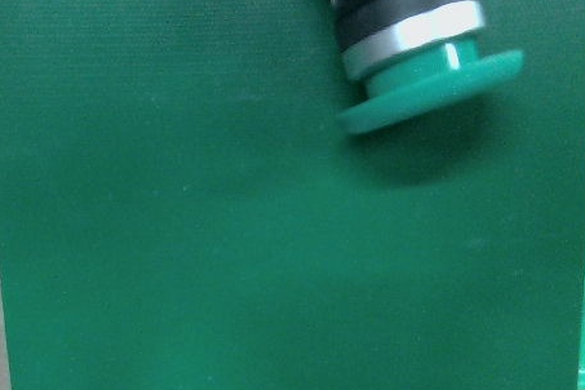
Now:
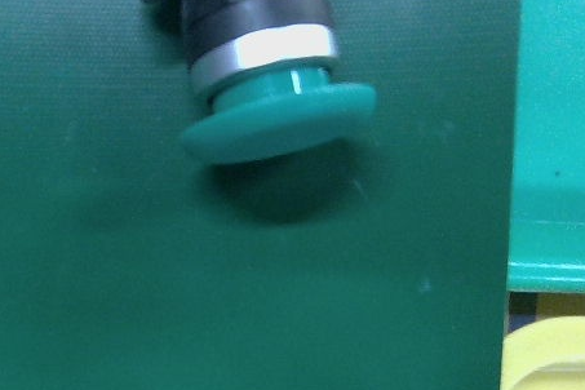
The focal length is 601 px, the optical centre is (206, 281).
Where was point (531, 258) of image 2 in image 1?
out of view
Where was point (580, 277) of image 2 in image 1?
out of view
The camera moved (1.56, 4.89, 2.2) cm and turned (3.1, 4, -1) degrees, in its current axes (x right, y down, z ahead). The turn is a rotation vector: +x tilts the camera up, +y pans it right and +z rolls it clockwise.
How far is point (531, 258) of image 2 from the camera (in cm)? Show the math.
In image 1: out of view, so can't triangulate
Depth ≈ 19.1 cm
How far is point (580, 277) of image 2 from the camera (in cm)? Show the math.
In image 1: out of view, so can't triangulate
Depth ≈ 18.9 cm
